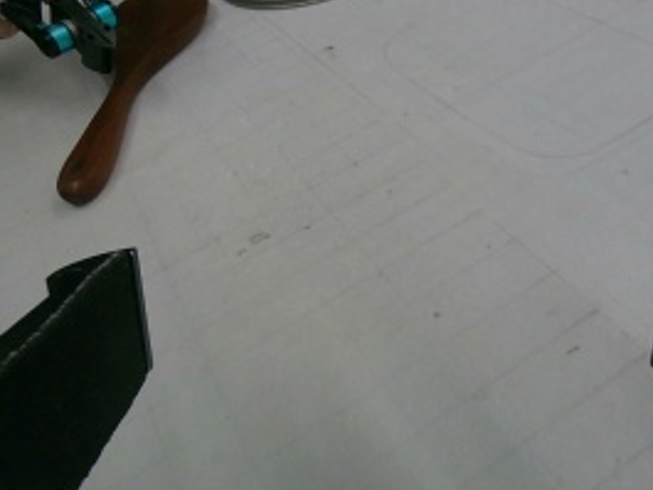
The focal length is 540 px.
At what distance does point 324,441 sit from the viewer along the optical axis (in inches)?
6.43

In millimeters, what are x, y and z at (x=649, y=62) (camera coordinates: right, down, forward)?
(151, -85, 245)

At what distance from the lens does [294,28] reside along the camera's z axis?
341 mm

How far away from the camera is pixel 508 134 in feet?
0.77

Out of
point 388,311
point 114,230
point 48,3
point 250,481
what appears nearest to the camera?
point 250,481

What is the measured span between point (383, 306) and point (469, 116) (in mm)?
110

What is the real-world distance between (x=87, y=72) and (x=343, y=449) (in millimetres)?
316

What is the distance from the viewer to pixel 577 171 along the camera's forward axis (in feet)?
0.69

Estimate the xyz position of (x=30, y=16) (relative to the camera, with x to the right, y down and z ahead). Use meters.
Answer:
(-0.157, -0.122, 0.288)

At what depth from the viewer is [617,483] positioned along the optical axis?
0.14m

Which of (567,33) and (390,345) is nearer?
(390,345)

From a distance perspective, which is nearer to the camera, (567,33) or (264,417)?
(264,417)

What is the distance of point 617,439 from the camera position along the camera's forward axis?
5.71 inches

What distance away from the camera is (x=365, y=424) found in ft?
0.54

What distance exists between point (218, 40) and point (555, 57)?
21.0 cm

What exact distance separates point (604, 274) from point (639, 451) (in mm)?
60

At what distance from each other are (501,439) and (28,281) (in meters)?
0.21

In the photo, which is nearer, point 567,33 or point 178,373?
point 178,373

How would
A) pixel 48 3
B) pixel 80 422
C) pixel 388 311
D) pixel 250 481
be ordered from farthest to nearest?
pixel 48 3, pixel 388 311, pixel 250 481, pixel 80 422

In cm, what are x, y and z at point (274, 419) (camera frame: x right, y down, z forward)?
(-1.6, 5.6, 17.2)

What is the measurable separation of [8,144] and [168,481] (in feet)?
0.82

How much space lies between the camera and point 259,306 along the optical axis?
0.20 m

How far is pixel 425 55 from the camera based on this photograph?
0.950ft
